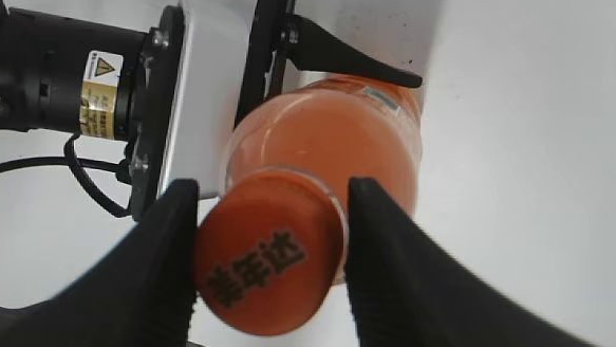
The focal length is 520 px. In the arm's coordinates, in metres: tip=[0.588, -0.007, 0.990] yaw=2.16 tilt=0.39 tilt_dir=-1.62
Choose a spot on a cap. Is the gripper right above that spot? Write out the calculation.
Cap: pixel (267, 266)
Spot straight below the gripper: (275, 218)
Gap right in the image ≈ 0.005 m
Gap up in the image ≈ -0.002 m
Image right, in the arm's axes = (cos(yaw), sin(yaw)) = (cos(2.16), sin(2.16)) = (-0.556, 0.831)
Image up, in the arm's axes = (-sin(yaw), cos(yaw)) = (-0.831, -0.556)
Move = gap right × image right + gap up × image up = 0.005 × (-0.556, 0.831) + (-0.002) × (-0.831, -0.556) = (-0.001, 0.005) m
Goal = tip + move = (0.588, -0.007) + (-0.001, 0.005) = (0.587, -0.002) m
Distance to move = √((-0.001)² + 0.005²) = 0.005 m
Lined up (within 0.02 m)? 0.005 < 0.02, so yes
